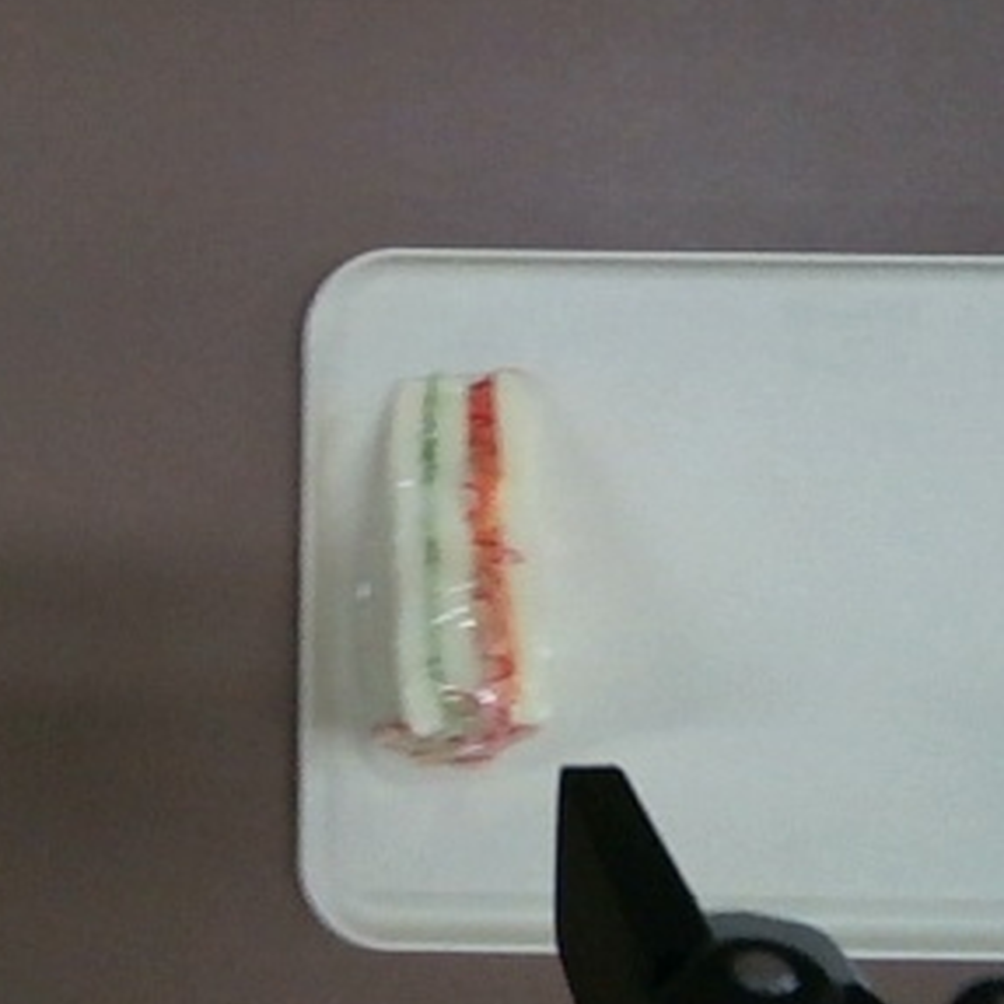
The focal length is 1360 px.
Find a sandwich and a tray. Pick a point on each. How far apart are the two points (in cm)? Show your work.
Sandwich: pixel (456, 561), depth ≈ 51.4 cm
Tray: pixel (904, 515), depth ≈ 51.6 cm
Difference in the image plane ≈ 17.2 cm
Depth difference = 51.6 - 51.4 = 0.2 cm
Total distance = √(difference in the image plane² + depth difference²) = √(17.2² + 0.2²) = 17.2 cm
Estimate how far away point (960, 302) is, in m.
0.517
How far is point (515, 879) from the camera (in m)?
0.519
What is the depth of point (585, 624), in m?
0.519
